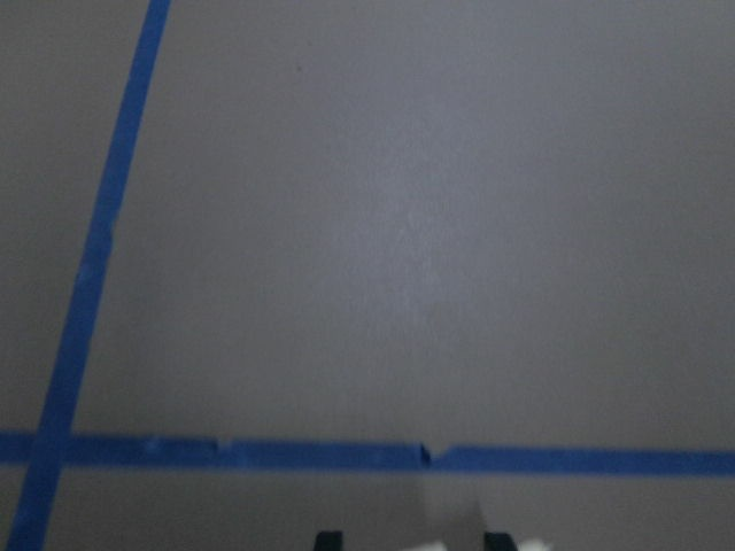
> camera to pixel (583, 33) longer than camera to pixel (486, 336)? Write 1 for yes and 0 for no.
1
> For this image, determine the depth of pixel (14, 134). Use centimetres.
About 22.1 cm from the camera.
> Pixel (419, 321) is how far from the camera (centimetres)?
The camera is 21.8 cm from pixel (419, 321).
> Give the depth of pixel (71, 157) relative to the camera. Use centimetres.
It's 22.1 cm away.
> For this image, determine the depth of pixel (237, 257). Use centimetres.
About 21.5 cm.
> Estimate, in the real 3D scene, the distance from pixel (71, 157) to pixel (116, 185). Use centimetres.
2.3 cm or so.
> Checking: how far is pixel (116, 185) from my camera right now (centimetres)?
Pixel (116, 185) sits about 21.9 cm away.
